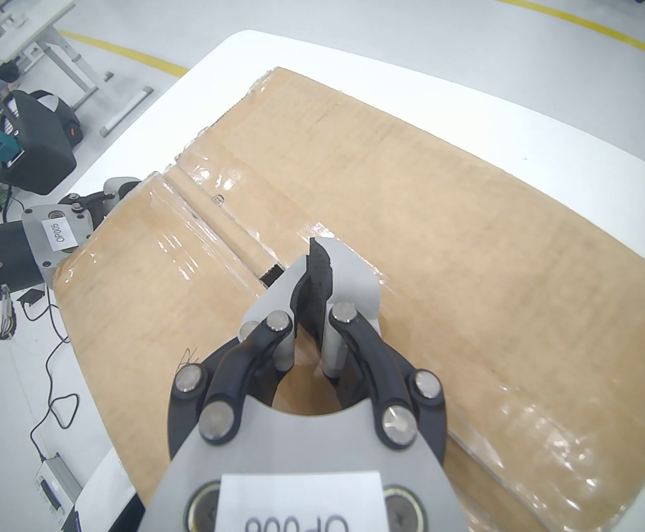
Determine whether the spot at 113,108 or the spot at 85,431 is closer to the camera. the spot at 85,431
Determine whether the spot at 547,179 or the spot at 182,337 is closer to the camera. the spot at 182,337
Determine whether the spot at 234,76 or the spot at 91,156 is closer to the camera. the spot at 234,76
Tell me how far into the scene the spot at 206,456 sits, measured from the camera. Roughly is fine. 5 centimetres
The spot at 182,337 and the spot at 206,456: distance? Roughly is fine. 11 centimetres
